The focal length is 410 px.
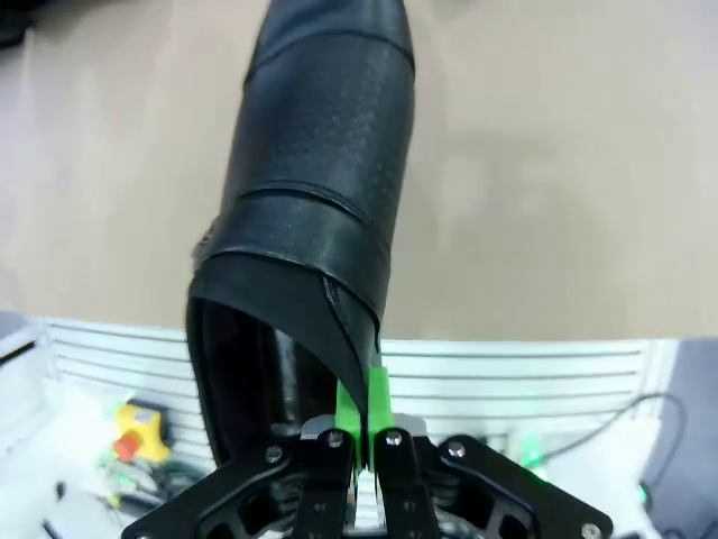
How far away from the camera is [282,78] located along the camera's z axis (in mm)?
129

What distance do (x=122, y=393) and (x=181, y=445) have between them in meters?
0.132

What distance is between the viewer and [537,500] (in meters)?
0.079

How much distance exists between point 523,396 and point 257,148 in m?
0.477

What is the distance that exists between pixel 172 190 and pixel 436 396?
38.9 centimetres

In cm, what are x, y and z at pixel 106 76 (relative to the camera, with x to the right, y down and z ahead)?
(-25.1, -19.8, 31.4)

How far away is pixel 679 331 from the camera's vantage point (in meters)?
0.299

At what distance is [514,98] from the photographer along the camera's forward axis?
0.275 metres

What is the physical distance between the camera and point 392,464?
3.69 inches

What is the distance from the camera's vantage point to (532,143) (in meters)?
0.283

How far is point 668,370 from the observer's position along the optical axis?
1.442 feet

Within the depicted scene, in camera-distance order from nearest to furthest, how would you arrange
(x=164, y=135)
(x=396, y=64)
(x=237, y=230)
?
(x=237, y=230) < (x=396, y=64) < (x=164, y=135)

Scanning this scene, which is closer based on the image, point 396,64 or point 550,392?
point 396,64

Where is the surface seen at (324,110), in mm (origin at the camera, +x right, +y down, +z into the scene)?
(-11, -52, 119)

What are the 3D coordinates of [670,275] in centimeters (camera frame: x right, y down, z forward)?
(27.7, -0.1, 28.8)

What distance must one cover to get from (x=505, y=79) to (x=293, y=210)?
0.807 feet

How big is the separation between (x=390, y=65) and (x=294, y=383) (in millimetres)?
121

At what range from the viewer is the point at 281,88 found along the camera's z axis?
12.8 cm

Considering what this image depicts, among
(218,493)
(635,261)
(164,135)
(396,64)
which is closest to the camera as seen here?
(218,493)

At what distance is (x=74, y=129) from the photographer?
1.092ft

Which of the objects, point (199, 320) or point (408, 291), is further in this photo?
point (408, 291)

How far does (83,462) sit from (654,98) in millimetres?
867
